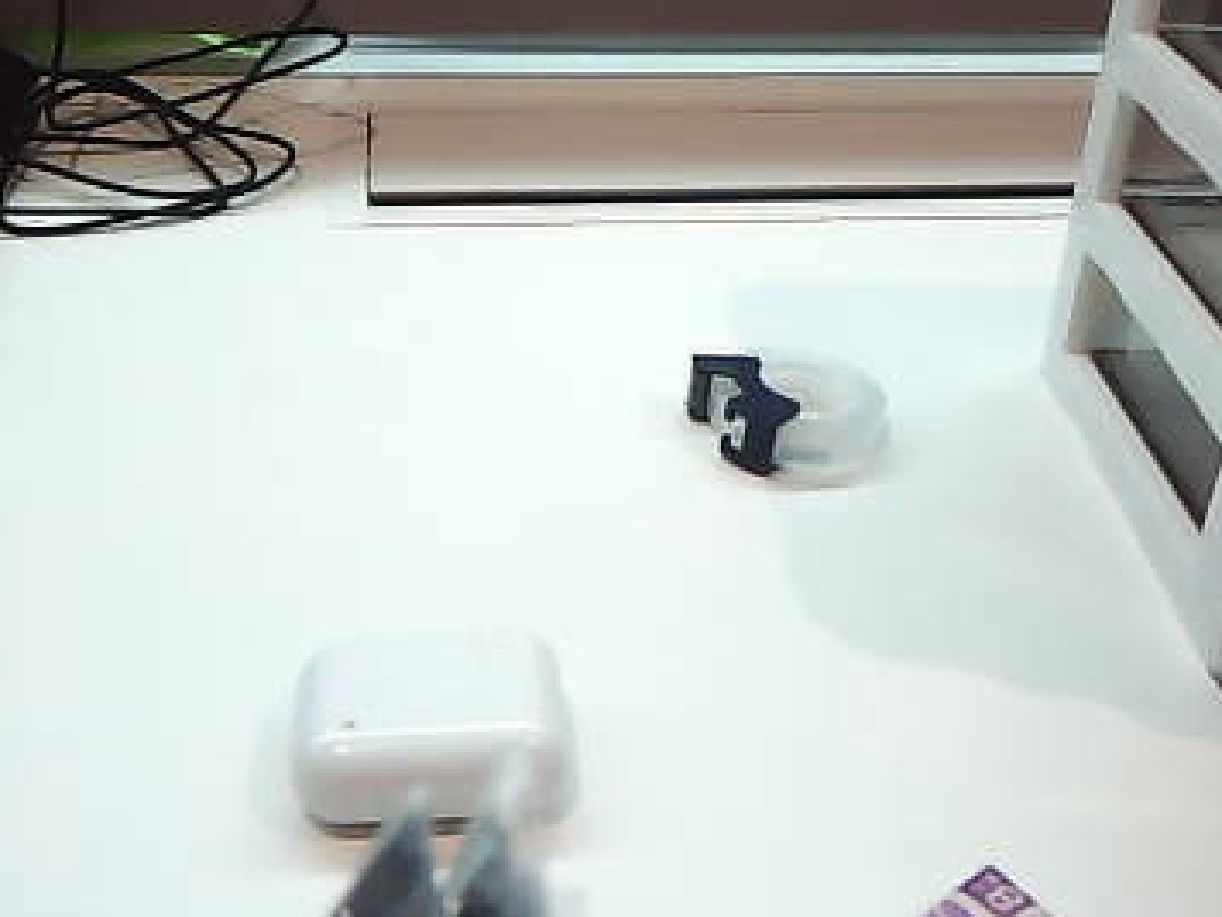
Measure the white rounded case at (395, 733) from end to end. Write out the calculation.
Real size ~ 5.4 cm
Edge pixels: (295, 737), (572, 726)
Size in the image = sqrt((572 - 295)**2 + (737 - 726)**2) = 277 px
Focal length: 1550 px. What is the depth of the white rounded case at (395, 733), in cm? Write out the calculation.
Distance = focal length * real size / size in the image = 1550 * 5.4 / 277 = 30.2 cm
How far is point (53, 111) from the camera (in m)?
0.610
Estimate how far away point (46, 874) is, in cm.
29.3
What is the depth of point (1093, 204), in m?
0.438
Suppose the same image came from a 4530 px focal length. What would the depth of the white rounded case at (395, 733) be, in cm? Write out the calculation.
Distance = focal length * real size / size in the image = 4530 * 5.4 / 277 = 88.3 cm
